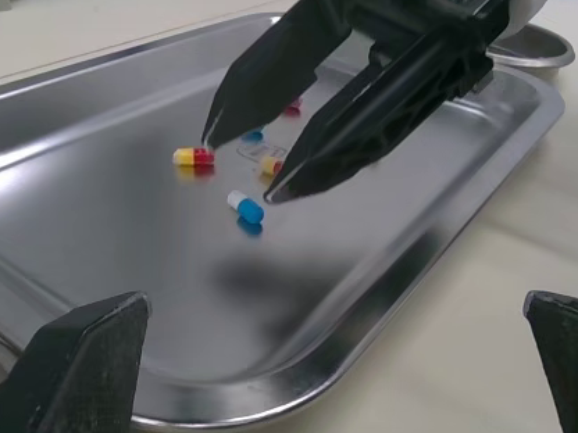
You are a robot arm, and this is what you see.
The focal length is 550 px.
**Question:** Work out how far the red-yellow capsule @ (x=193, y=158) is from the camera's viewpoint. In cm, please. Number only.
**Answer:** 25.4

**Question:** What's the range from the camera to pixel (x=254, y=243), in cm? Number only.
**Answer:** 21.1

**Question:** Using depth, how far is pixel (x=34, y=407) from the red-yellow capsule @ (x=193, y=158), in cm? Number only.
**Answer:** 20.0

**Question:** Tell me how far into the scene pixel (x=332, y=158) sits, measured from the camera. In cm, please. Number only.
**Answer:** 16.6

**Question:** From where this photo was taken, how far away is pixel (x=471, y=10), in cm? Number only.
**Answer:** 15.7

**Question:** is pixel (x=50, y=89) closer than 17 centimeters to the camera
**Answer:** no

